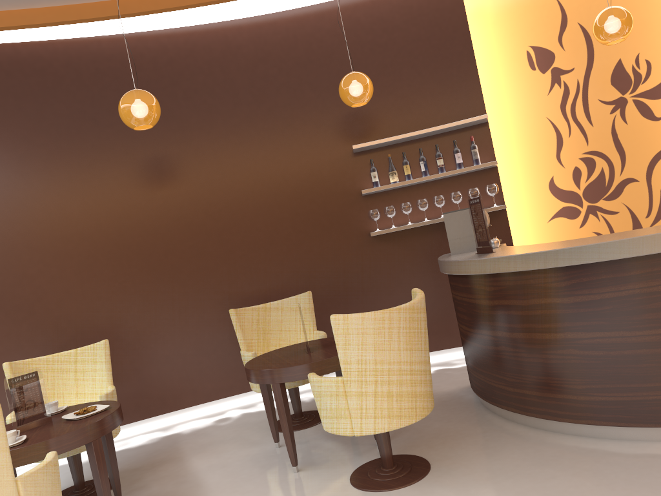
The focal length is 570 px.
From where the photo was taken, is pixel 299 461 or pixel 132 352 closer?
pixel 299 461

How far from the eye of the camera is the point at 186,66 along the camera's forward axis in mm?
5705

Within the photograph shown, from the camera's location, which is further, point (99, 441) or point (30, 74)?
point (30, 74)

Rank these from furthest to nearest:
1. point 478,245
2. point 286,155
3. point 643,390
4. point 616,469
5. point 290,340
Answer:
point 286,155 → point 290,340 → point 478,245 → point 643,390 → point 616,469

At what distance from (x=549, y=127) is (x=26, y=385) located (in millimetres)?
5360

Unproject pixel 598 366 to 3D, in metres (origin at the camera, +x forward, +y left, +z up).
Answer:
(3.14, -1.47, -0.65)

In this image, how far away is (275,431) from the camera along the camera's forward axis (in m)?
4.17

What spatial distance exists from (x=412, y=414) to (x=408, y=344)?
374mm

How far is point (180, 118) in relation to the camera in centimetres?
567

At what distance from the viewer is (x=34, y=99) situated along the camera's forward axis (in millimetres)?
5326

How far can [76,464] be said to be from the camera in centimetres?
403

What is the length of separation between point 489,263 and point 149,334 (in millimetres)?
3455

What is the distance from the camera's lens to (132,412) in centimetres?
543

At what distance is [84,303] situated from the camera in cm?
536

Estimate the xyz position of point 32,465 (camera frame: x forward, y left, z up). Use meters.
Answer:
(5.05, 2.63, -1.92)

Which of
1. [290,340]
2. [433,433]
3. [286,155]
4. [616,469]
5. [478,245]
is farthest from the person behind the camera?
[286,155]

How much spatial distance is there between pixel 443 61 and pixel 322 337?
302 centimetres

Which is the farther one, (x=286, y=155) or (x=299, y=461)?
(x=286, y=155)

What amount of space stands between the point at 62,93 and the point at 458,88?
12.5 ft

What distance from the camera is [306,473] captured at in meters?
3.59

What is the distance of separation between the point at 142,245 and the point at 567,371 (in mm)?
3966

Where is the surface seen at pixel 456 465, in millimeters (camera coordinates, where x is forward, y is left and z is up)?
(3262, -715, -1238)

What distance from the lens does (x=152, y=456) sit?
4585 millimetres
